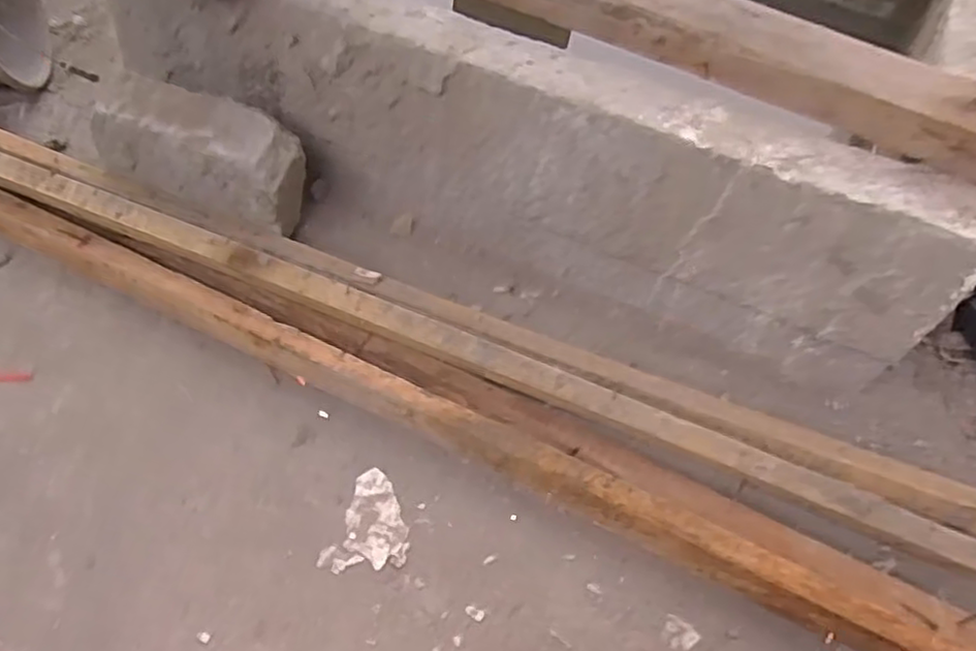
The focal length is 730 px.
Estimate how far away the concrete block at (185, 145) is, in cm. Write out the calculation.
Edges: (90, 116), (304, 187)
Real size ≈ 32.0 cm
Size in pixels = √((304 - 90)² + (187 - 116)²) = 225 px
Depth = focal length · real size / size in pixels = 730 · 32.0 / 225 = 103.8 cm
